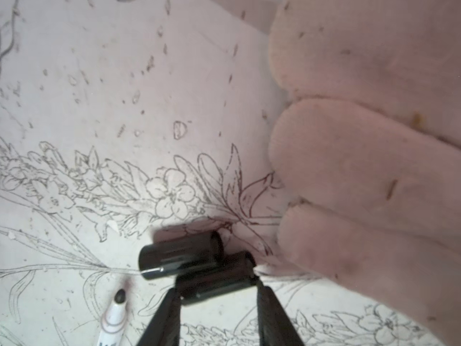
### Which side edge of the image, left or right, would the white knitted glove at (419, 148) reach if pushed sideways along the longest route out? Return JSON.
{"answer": "left"}

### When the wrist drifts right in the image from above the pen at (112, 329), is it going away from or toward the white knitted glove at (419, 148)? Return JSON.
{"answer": "toward"}

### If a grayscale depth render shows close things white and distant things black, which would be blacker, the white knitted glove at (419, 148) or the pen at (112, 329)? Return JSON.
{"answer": "the pen"}

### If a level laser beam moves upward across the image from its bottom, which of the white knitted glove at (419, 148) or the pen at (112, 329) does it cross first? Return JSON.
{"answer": "the pen"}

